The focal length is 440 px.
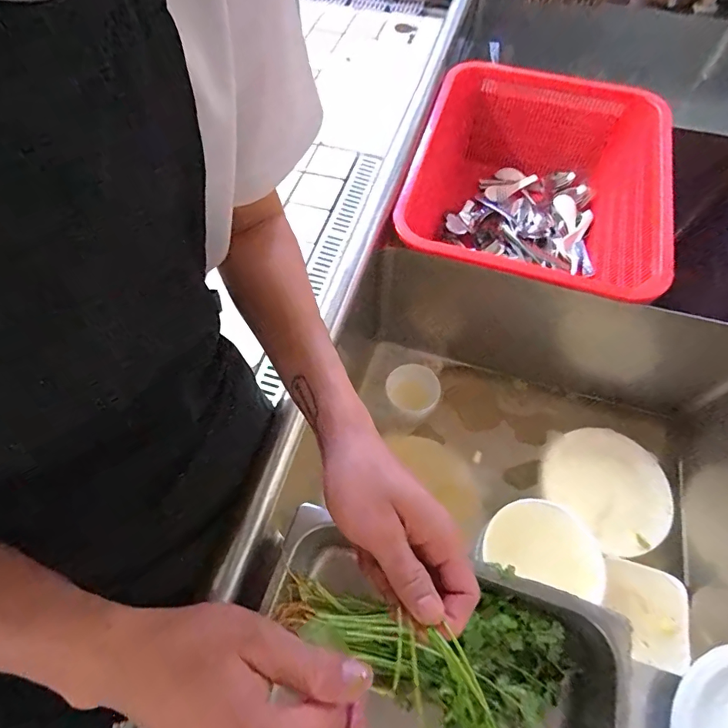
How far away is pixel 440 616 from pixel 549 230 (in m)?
0.808

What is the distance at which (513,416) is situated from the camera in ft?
2.840

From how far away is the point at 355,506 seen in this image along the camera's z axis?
278 millimetres

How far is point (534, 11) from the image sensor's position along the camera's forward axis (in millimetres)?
1166

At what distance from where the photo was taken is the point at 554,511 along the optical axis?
0.729m

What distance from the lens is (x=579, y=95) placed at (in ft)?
2.784

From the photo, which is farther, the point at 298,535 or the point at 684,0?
the point at 684,0

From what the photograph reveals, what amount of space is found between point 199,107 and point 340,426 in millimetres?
206

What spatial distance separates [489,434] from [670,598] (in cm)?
37.1

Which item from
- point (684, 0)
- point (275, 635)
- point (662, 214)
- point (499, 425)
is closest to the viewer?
point (275, 635)

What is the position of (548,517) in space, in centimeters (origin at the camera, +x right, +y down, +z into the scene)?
(30.7, 25.6, 73.3)

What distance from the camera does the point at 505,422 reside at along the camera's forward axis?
33.86 inches

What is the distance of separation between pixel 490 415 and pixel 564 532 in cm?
24.0

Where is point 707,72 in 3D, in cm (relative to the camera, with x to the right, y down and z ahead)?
(92.1, -78.0, 117.9)

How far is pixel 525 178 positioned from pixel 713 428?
1.996 feet

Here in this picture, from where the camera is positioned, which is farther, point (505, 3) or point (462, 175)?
point (505, 3)

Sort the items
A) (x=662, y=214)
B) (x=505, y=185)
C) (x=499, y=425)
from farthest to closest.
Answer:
(x=505, y=185)
(x=499, y=425)
(x=662, y=214)

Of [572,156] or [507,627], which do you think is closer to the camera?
[507,627]

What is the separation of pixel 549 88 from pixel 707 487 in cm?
81.4

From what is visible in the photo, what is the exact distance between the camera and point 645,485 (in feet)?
2.641

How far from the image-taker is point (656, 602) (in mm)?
690

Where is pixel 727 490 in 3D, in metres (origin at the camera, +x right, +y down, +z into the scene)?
(0.590, 0.205, 0.714)

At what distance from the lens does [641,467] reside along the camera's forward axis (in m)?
0.821
